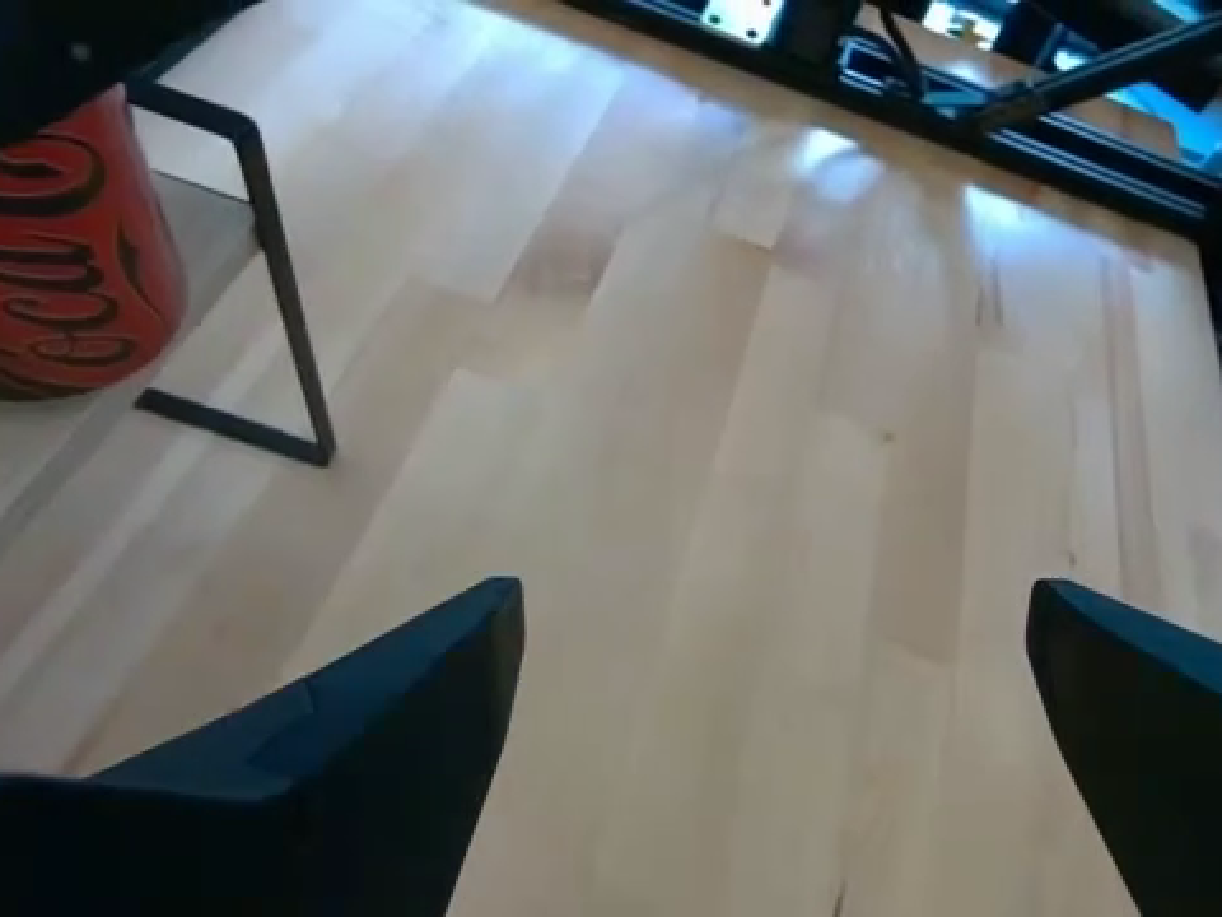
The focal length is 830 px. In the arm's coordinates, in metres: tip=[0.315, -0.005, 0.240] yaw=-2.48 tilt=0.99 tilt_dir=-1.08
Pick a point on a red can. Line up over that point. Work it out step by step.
Red can: at (16, 243)
Going straight down, the gripper lands at: (557, 898)
Gap right in the image ≈ -0.144 m
Gap up in the image ≈ 0.089 m
Image right, in the arm's axes = (cos(yaw), sin(yaw)) = (cos(-2.48), sin(-2.48)) = (-0.789, -0.614)
Image up, in the arm's axes = (-sin(yaw), cos(yaw)) = (0.614, -0.789)
Move = gap right × image right + gap up × image up = -0.144 × (-0.789, -0.614) + 0.089 × (0.614, -0.789) = (0.168, 0.018) m
Goal = tip + move = (0.315, -0.005) + (0.168, 0.018) = (0.483, 0.013) m
Length of the move = √(0.168² + 0.018²) = 0.169 m
Lined up before the move (within 0.02 m)? 0.169 ≥ 0.02, so no
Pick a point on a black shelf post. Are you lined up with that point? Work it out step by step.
Black shelf post: at (291, 314)
Going straight down, the gripper lands at: (557, 898)
Gap right in the image ≈ -0.124 m
Gap up in the image ≈ 0.169 m
Image right, in the arm's axes = (cos(yaw), sin(yaw)) = (cos(-2.48), sin(-2.48)) = (-0.789, -0.614)
Image up, in the arm's axes = (-sin(yaw), cos(yaw)) = (0.614, -0.789)
Move = gap right × image right + gap up × image up = -0.124 × (-0.789, -0.614) + 0.169 × (0.614, -0.789) = (0.202, -0.057) m
Goal = tip + move = (0.315, -0.005) + (0.202, -0.057) = (0.517, -0.062) m
Length of the move = √(0.202² + (-0.057)²) = 0.210 m
Lined up (within 0.02 m)? 0.210 ≥ 0.02, so no
